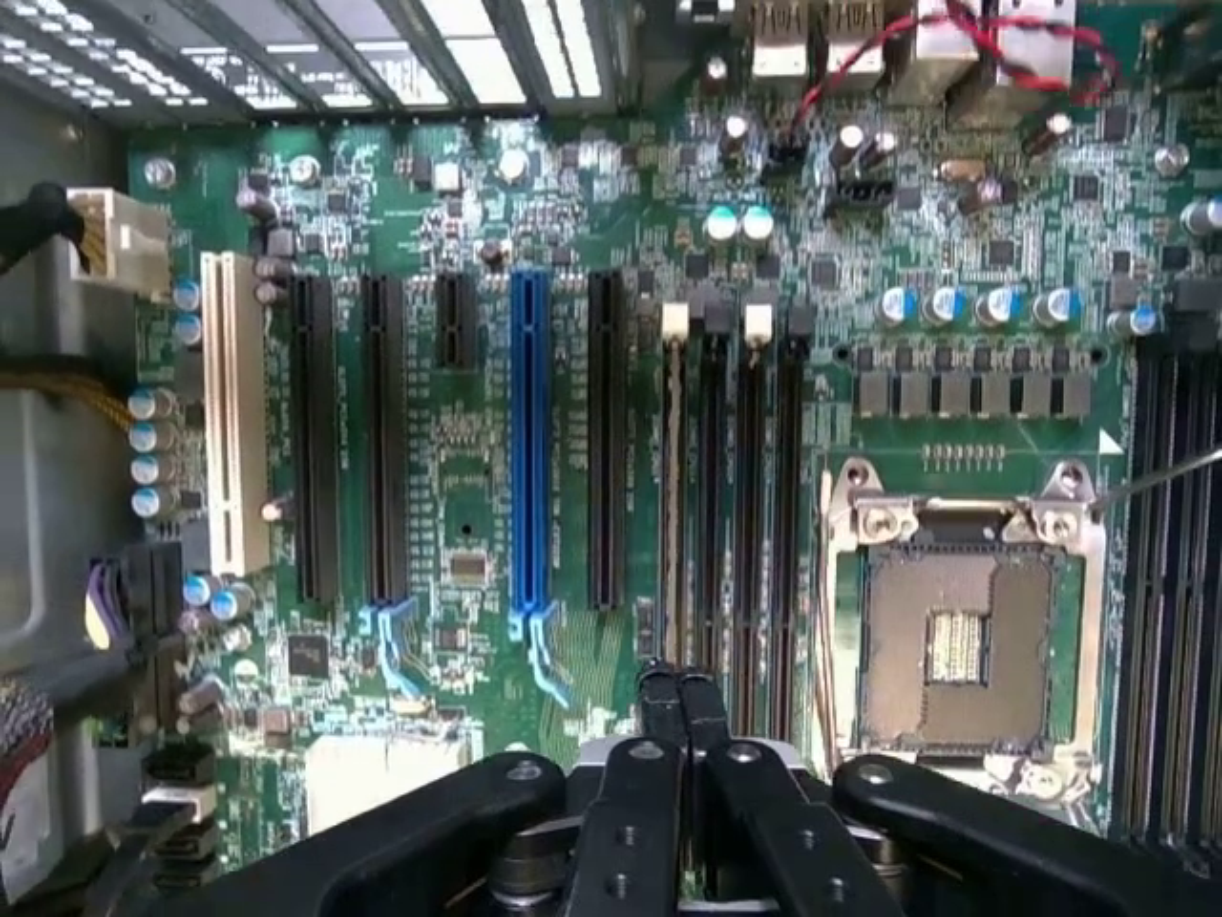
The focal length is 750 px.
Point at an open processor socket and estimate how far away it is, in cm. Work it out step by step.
Position in the image: (955, 640)
Opposite edges: (826, 630), (1099, 641)
Apparent span = √((1099 - 826)² + (641 - 630)²) = 273 px
Real span ≈ 7.4 cm
Depth = focal length · real span / apparent span = 750 · 7.4 / 273 = 20.3 cm
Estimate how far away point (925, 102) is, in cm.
19.2
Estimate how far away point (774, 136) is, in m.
0.20
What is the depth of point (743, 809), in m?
0.09
